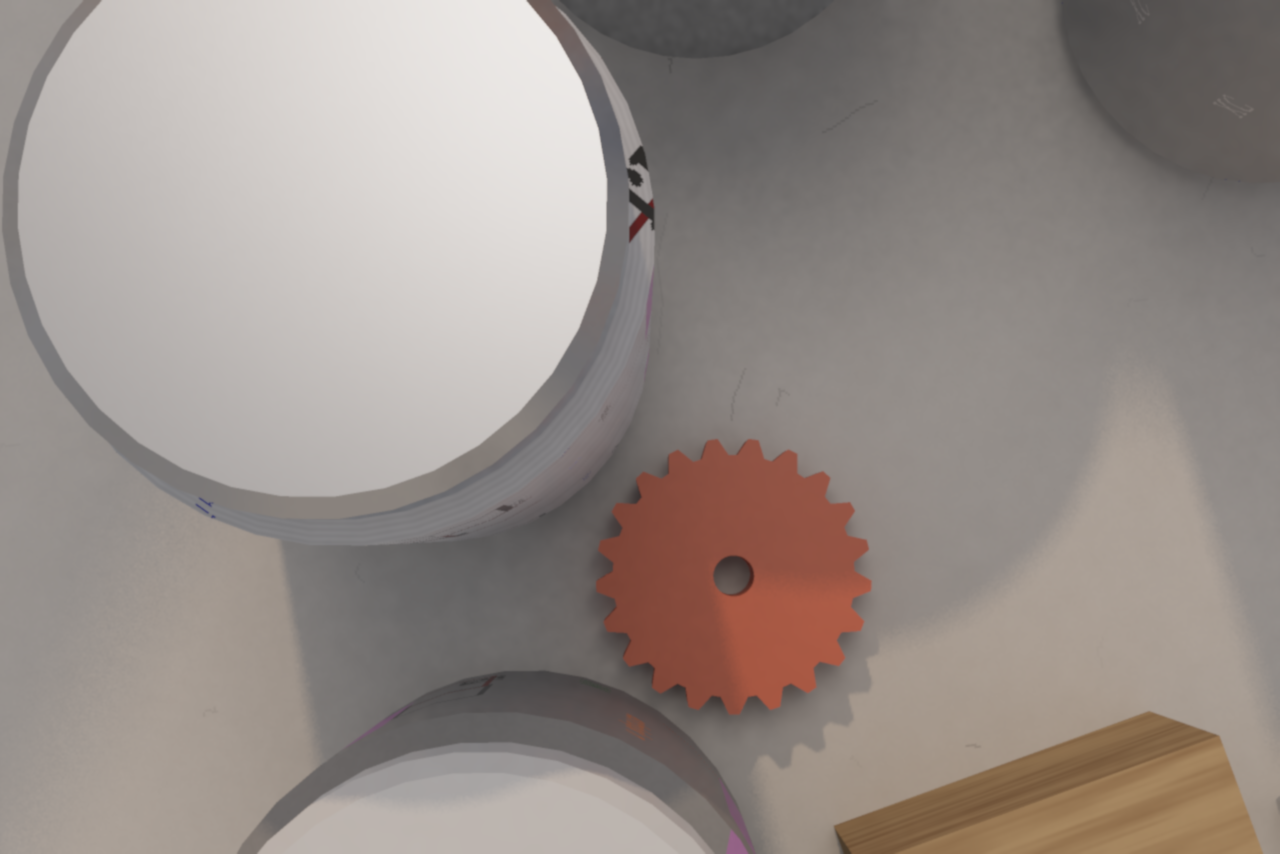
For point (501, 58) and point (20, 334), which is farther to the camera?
point (20, 334)

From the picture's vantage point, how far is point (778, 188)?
34.3 cm

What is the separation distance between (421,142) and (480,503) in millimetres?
38

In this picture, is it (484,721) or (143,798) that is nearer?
(484,721)

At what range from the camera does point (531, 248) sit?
199 mm

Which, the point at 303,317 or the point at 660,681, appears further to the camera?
the point at 660,681

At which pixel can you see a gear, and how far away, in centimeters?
(778,591), 32.7 centimeters

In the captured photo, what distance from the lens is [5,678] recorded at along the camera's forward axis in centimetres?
33.9

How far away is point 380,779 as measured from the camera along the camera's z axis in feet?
0.776

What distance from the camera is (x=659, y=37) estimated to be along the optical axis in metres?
0.317

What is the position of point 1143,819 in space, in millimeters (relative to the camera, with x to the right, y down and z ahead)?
(68, 53, 297)

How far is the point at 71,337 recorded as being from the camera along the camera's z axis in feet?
0.652

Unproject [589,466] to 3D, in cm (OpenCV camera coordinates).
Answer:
(-0.7, 0.5, 29.5)

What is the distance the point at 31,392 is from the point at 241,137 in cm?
15.4

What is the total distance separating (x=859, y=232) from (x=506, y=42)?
15.0 centimetres

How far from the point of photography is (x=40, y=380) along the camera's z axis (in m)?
0.341

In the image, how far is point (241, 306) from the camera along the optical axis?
199mm

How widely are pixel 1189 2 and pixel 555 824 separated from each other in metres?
0.132
